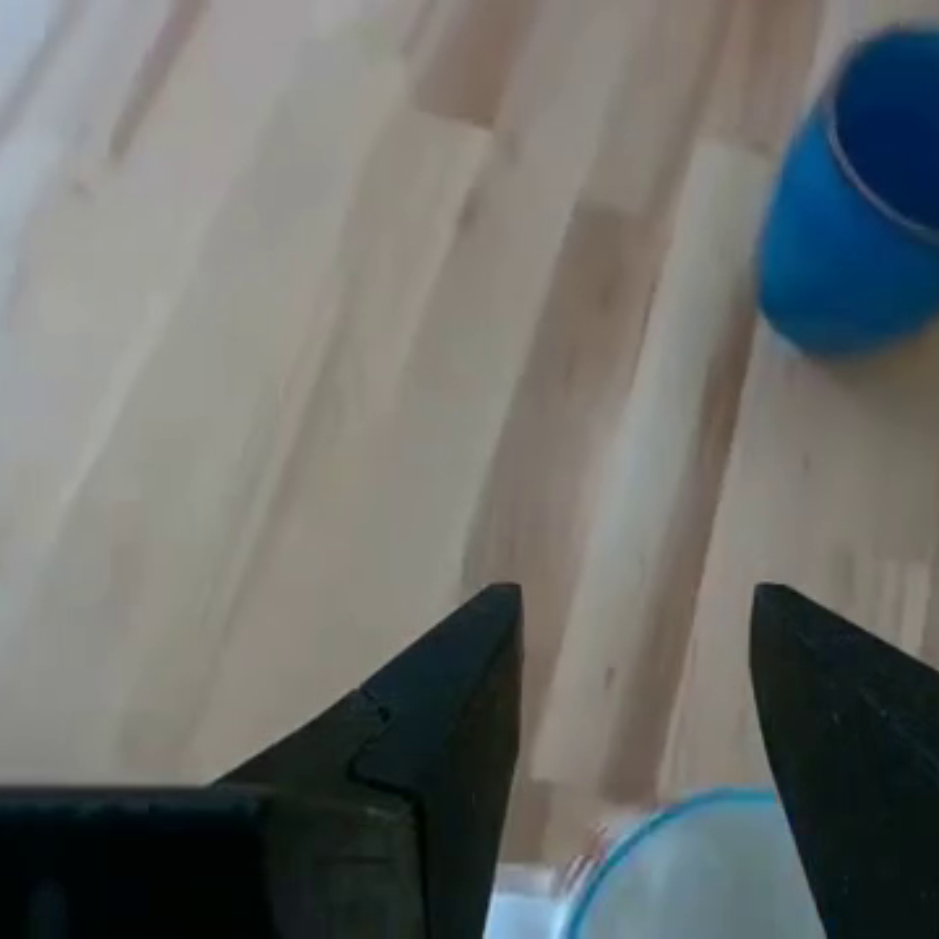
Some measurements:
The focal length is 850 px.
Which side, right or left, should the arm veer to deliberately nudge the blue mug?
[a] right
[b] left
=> a
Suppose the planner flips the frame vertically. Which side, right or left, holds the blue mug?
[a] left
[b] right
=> b
